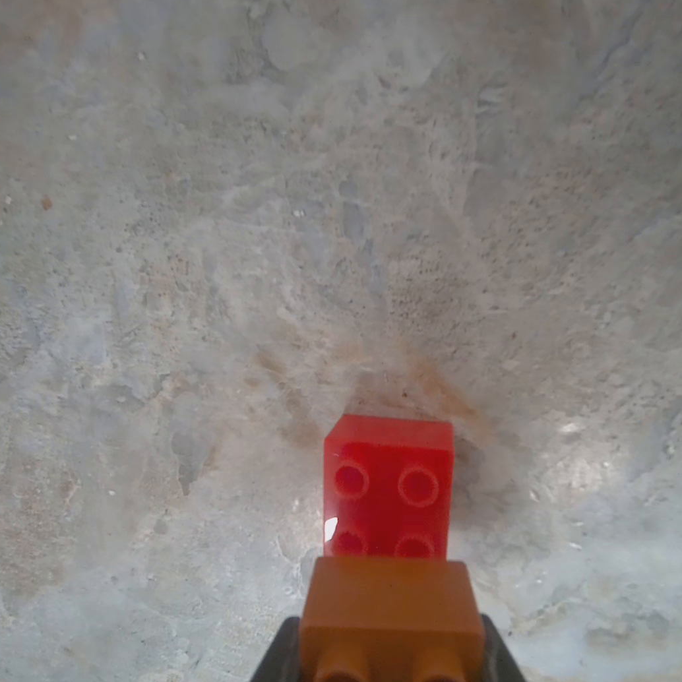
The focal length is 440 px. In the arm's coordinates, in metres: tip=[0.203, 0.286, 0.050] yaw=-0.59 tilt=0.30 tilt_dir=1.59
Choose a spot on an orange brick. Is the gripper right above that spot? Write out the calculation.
Orange brick: pixel (391, 644)
Going straight down, the gripper lands at: (385, 631)
Gap right in the image ≈ 0.004 m
Gap up in the image ≈ 0.014 m, ignoring height (the point only appears below the landing spot because of the viewpoint)
Image right, in the arm's axes = (cos(yaw), sin(yaw)) = (cos(-0.59), sin(-0.59)) = (0.831, -0.556)
Image up, in the arm's axes = (-sin(yaw), cos(yaw)) = (0.556, 0.831)
Move = gap right × image right + gap up × image up = 0.004 × (0.831, -0.556) + 0.014 × (0.556, 0.831) = (0.011, 0.009) m
Goal = tip + move = (0.203, 0.286) + (0.011, 0.009) = (0.214, 0.295) m
Distance to move = √(0.011² + 0.009²) = 0.014 m
Lined up (within 0.02 m)? 0.014 < 0.02, so yes
